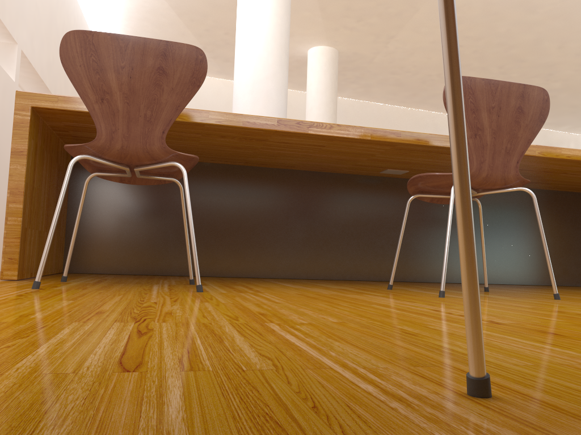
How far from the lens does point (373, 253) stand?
265 cm

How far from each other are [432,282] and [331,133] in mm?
1231

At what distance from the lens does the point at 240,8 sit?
389 centimetres

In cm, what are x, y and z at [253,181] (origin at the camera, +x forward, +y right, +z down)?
(252, -19, -18)

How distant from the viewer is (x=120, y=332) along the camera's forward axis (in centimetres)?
61

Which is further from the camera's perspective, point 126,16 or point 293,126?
point 126,16

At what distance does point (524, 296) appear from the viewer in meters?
1.71

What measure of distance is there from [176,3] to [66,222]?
4384mm

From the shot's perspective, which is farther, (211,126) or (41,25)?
(41,25)

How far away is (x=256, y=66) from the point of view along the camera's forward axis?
12.3ft

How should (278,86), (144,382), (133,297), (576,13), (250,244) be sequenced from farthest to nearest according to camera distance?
(576,13) > (278,86) > (250,244) > (133,297) > (144,382)

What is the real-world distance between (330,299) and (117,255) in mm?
1401

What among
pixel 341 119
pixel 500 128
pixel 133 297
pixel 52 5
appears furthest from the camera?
pixel 341 119

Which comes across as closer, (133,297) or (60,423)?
(60,423)

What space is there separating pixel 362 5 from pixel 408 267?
4.13 m

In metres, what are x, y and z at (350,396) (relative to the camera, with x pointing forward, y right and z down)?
(0.36, 0.04, 0.13)

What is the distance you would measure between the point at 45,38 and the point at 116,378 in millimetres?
4381

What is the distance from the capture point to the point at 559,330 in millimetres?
789

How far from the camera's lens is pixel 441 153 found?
208 cm

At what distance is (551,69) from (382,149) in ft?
21.0

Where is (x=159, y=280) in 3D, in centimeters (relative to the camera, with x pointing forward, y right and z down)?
(195, -51, 24)

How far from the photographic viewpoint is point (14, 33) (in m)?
3.27

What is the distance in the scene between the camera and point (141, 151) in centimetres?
140
